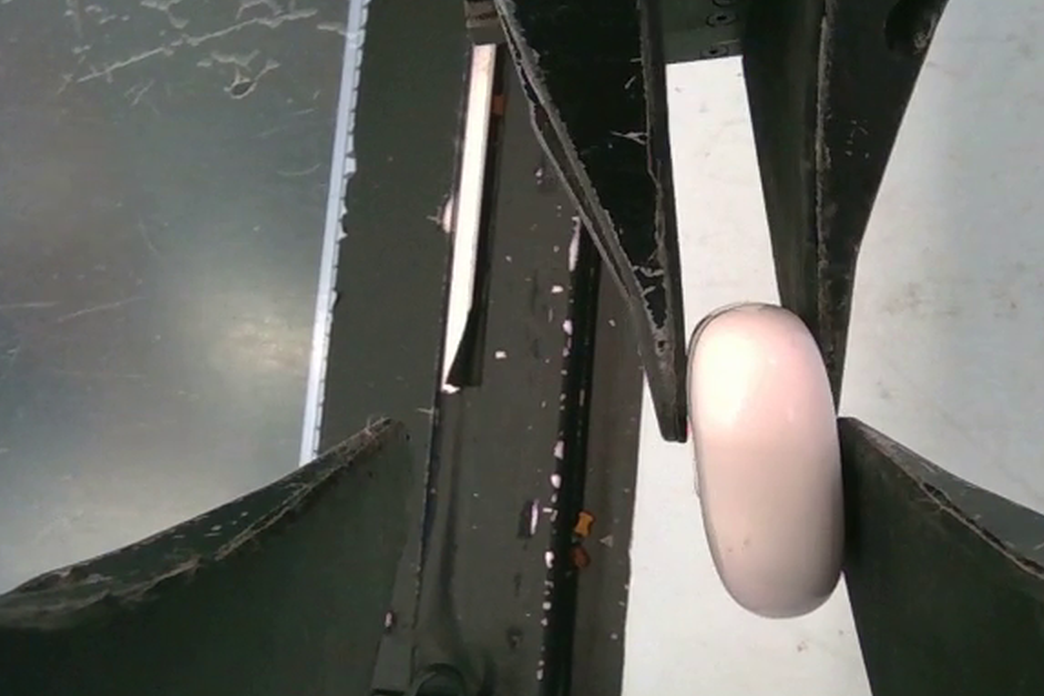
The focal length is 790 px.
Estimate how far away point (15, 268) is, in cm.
42.7
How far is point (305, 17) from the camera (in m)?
0.397
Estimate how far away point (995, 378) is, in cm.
30.2
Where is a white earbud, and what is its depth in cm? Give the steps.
Pixel: (758, 390)
Edge pixels: (749, 305), (784, 617)
Apparent span = √((784 - 749)² + (617 - 305)²) = 314 px
Actual span ≈ 5.1 cm
Distance = focal length · actual span / apparent span = 790 · 5.1 / 314 = 12.8 cm
